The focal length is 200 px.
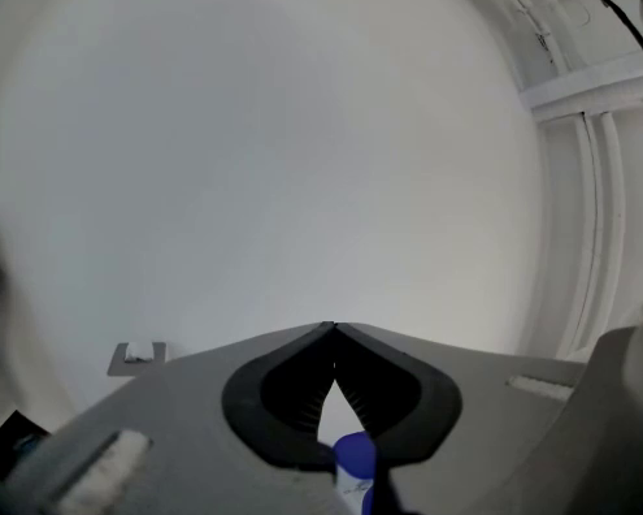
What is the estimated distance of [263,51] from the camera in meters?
0.306

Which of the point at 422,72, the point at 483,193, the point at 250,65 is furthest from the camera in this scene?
the point at 483,193

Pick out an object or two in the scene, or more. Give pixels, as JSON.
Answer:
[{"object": "lid", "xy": [353, 462]}]

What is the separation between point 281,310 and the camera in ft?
1.457

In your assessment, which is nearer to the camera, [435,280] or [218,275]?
[218,275]

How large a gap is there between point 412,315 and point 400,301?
7.6 cm

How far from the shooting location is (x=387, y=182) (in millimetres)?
456

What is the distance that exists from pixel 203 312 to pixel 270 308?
5.88 inches

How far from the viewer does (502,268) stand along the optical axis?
68.6 cm

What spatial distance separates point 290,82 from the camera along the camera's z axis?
1.127ft

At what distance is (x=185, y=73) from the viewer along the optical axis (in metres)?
0.273

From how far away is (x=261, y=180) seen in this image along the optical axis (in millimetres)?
377

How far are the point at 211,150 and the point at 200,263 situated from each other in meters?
0.235

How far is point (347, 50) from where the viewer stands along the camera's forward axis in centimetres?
35.3

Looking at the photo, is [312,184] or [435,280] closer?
[312,184]

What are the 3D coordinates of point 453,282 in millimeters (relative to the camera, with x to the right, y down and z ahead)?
(447, 97, 590)

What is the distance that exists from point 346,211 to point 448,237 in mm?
365

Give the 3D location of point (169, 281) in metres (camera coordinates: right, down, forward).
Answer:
(-0.320, 0.059, 0.360)
